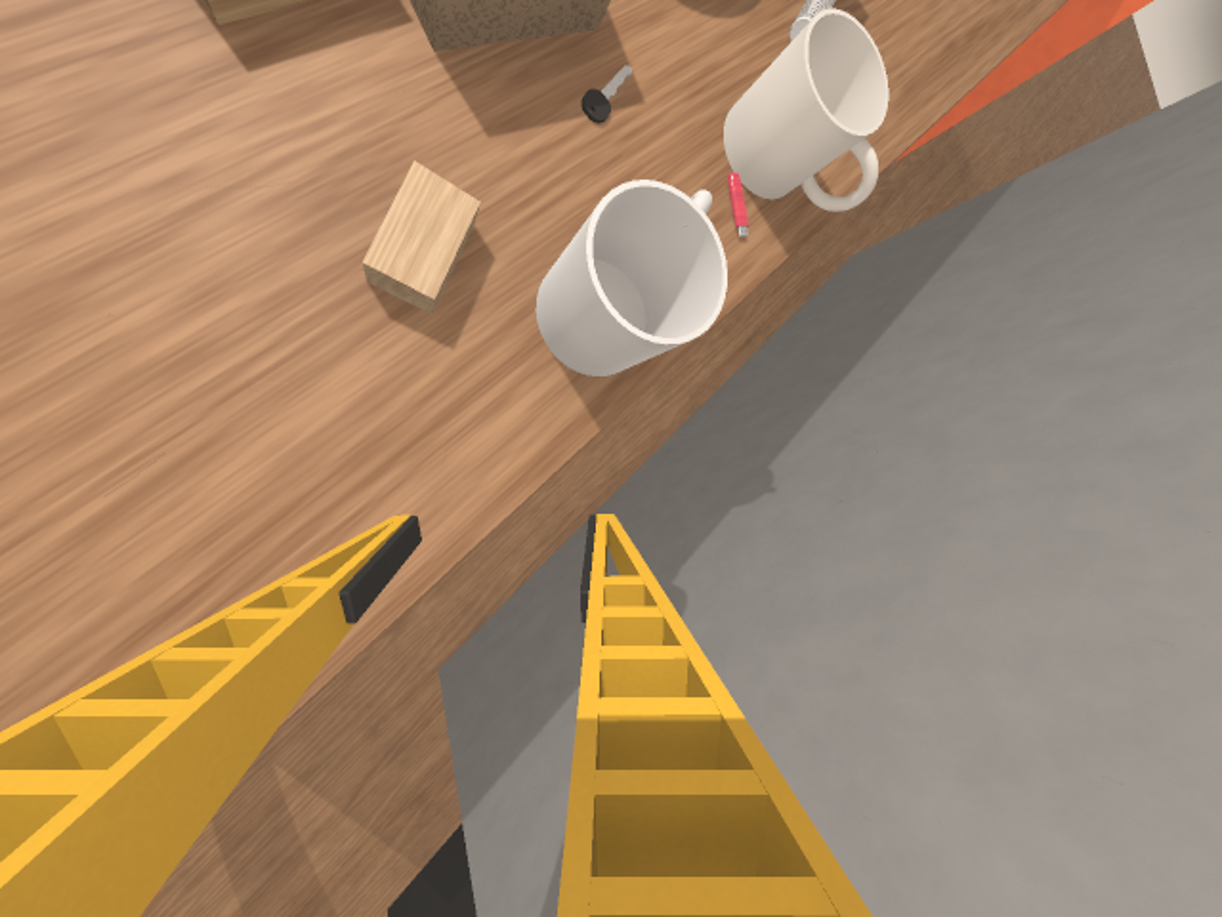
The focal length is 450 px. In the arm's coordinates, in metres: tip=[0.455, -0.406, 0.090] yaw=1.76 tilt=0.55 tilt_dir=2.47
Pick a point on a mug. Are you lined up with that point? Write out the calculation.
Mug: at (640, 276)
Spot straight below the gripper: (448, 492)
Offset right in the image ≈ 0.117 m
Offset up in the image ≈ 0.135 m
Image right, in the arm's axes = (cos(yaw), sin(yaw)) = (cos(1.76), sin(1.76)) = (-0.188, 0.982)
Image up, in the arm's axes = (-sin(yaw), cos(yaw)) = (-0.982, -0.188)
Move = offset right * image right + offset up * image up = 0.117 * (-0.188, 0.982) + 0.135 * (-0.982, -0.188) = (-0.155, 0.090) m
Target = tip + move = (0.455, -0.406) + (-0.155, 0.090) = (0.300, -0.316) m
Length of the move = sqrt((-0.155)^2 + 0.090^2) = 0.179 m
Lined up (within 0.02 m)? 0.179 >= 0.02, so no
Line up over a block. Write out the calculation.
Block: at (421, 239)
Spot straight below the gripper: (448, 492)
Offset right in the image ≈ -0.014 m
Offset up in the image ≈ 0.129 m
Image right, in the arm's axes = (cos(yaw), sin(yaw)) = (cos(1.76), sin(1.76)) = (-0.188, 0.982)
Image up, in the arm's axes = (-sin(yaw), cos(yaw)) = (-0.982, -0.188)
Move = offset right * image right + offset up * image up = -0.014 * (-0.188, 0.982) + 0.129 * (-0.982, -0.188) = (-0.124, -0.038) m
Target = tip + move = (0.455, -0.406) + (-0.124, -0.038) = (0.331, -0.444) m
Length of the move = sqrt((-0.124)^2 + (-0.038)^2) = 0.130 m
Already lined up (within 0.02 m)? 0.130 >= 0.02, so no
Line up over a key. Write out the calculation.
Key: at (600, 100)
Spot straight below the gripper: (448, 492)
Offset right in the image ≈ 0.094 m
Offset up in the image ≈ 0.252 m
Image right, in the arm's axes = (cos(yaw), sin(yaw)) = (cos(1.76), sin(1.76)) = (-0.188, 0.982)
Image up, in the arm's axes = (-sin(yaw), cos(yaw)) = (-0.982, -0.188)
Move = offset right * image right + offset up * image up = 0.094 * (-0.188, 0.982) + 0.252 * (-0.982, -0.188) = (-0.265, 0.045) m
Target = tip + move = (0.455, -0.406) + (-0.265, 0.045) = (0.190, -0.361) m
Length of the move = sqrt((-0.265)^2 + 0.045^2) = 0.269 m
Already lined up (within 0.02 m)? 0.269 >= 0.02, so no
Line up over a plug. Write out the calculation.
Plug: at (737, 203)
Spot straight below the gripper: (448, 492)
Offset right in the image ≈ 0.205 m
Offset up in the image ≈ 0.209 m
Image right, in the arm's axes = (cos(yaw), sin(yaw)) = (cos(1.76), sin(1.76)) = (-0.188, 0.982)
Image up, in the arm's axes = (-sin(yaw), cos(yaw)) = (-0.982, -0.188)
Move = offset right * image right + offset up * image up = 0.205 * (-0.188, 0.982) + 0.209 * (-0.982, -0.188) = (-0.244, 0.162) m
Target = tip + move = (0.455, -0.406) + (-0.244, 0.162) = (0.211, -0.244) m
Length of the move = sqrt((-0.244)^2 + 0.162^2) = 0.293 m
Already lined up (within 0.02 m)? 0.293 >= 0.02, so no
